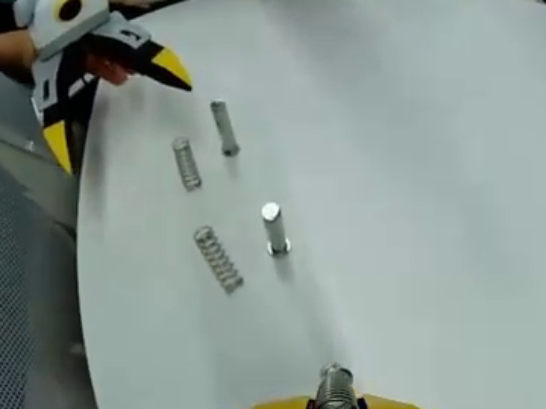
[request] Please tell me the depth of the surface at (399, 341) as seen from the camera.
[reply] 19 cm
[request] Please tell me the depth of the surface at (483, 179) as seen from the camera.
[reply] 25 cm
[request] From the camera's point of view, how much farther is the surface at (172, 149) than the surface at (255, 306)?
[reply] 9 cm
[request] How far is the surface at (255, 306) away from the surface at (483, 179)?
[reply] 23 cm
[request] Distance between the surface at (317, 268) and the surface at (384, 241) please
[reply] 6 cm
